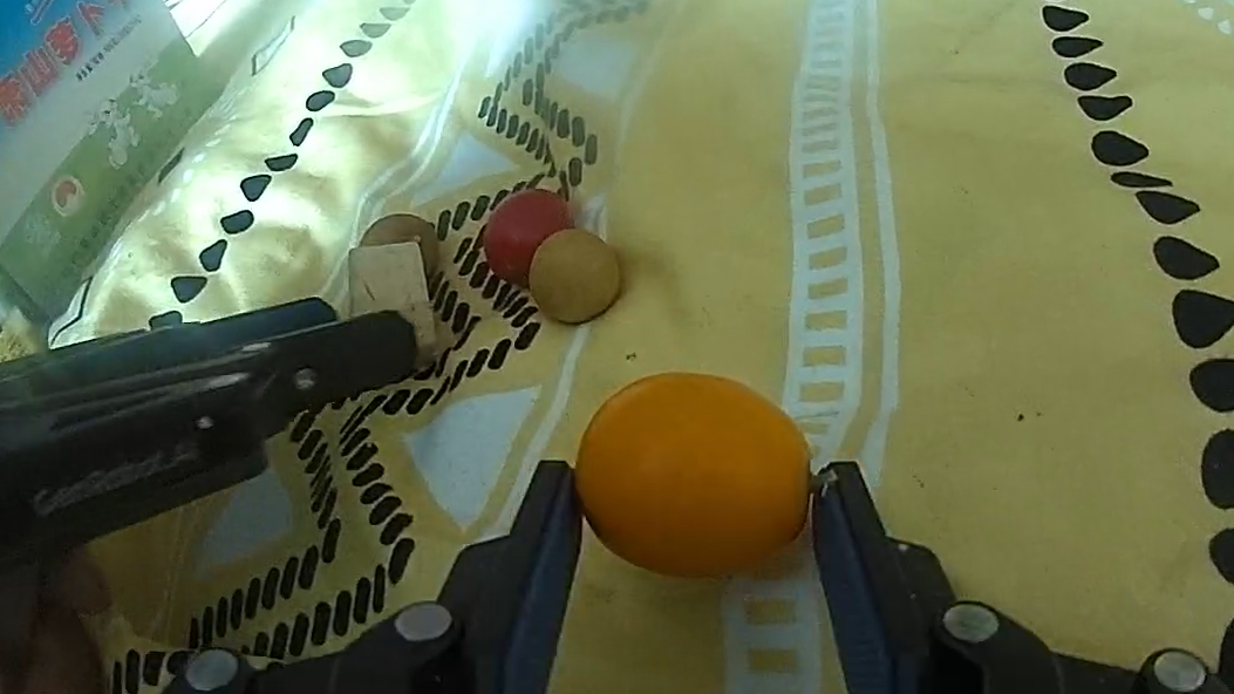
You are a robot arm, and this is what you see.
the orange fruit - width:
4 cm.
which farther the orange fruit vs the yellow bedspread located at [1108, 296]:
The yellow bedspread.
